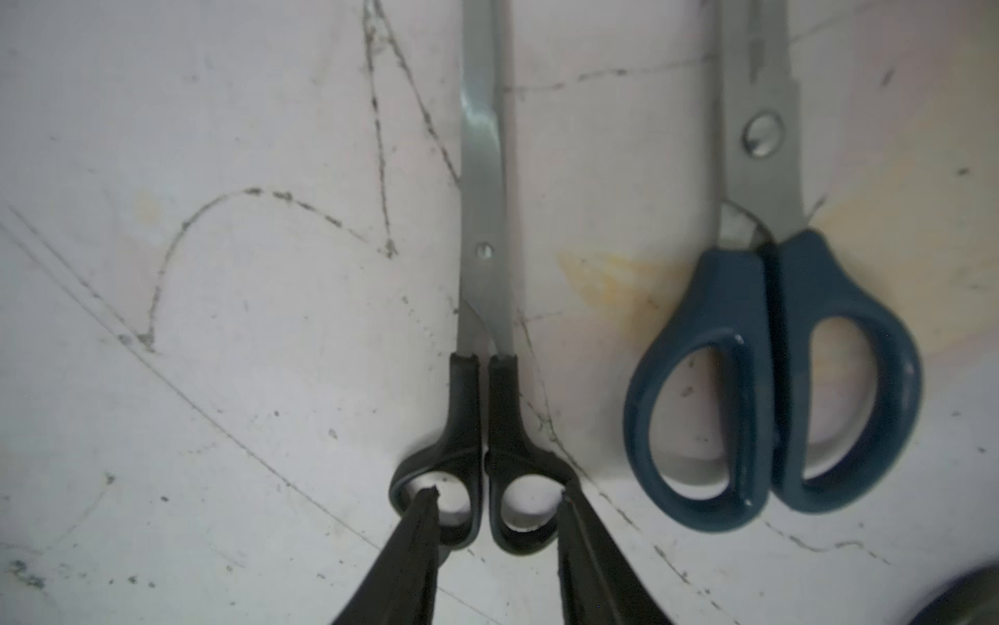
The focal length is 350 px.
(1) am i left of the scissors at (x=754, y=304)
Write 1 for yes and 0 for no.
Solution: 1
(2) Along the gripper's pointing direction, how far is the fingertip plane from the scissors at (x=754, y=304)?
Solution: 0.5 centimeters
